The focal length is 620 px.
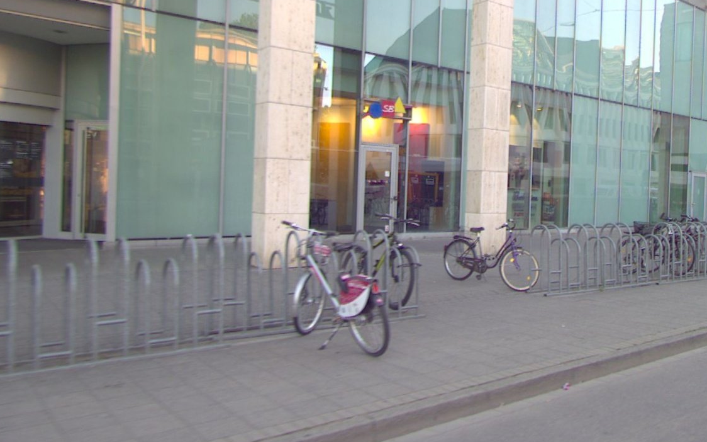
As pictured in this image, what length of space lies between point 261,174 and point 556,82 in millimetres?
12294

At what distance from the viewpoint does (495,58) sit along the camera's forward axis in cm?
1349

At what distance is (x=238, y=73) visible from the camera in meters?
13.9

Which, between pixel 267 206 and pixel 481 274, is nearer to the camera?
pixel 481 274

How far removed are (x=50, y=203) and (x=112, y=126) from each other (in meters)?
3.27

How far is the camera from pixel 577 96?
20.2 meters

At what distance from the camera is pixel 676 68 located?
23453mm

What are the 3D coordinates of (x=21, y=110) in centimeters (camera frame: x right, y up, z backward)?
(-688, 225, -1397)

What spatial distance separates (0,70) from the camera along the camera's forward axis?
528 inches

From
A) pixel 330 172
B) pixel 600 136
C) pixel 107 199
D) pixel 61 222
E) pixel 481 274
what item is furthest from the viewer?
pixel 600 136

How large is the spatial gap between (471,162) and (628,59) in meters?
11.6

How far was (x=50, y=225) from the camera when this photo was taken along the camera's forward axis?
14.7 m

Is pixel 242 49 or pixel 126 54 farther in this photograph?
pixel 242 49

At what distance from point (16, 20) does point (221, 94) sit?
12.8 ft

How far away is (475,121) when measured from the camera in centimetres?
1370

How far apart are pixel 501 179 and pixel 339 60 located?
7043 millimetres

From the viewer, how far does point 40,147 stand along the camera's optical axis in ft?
48.1

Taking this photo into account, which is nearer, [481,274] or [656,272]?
[481,274]

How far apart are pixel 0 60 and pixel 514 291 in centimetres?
1114

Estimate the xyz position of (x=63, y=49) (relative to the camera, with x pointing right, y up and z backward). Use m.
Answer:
(-6.28, 3.64, -14.45)

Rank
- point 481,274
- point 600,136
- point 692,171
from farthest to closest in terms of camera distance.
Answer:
point 692,171, point 600,136, point 481,274

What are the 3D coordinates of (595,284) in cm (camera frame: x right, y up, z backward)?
(387, -98, -964)

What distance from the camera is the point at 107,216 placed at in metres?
12.5
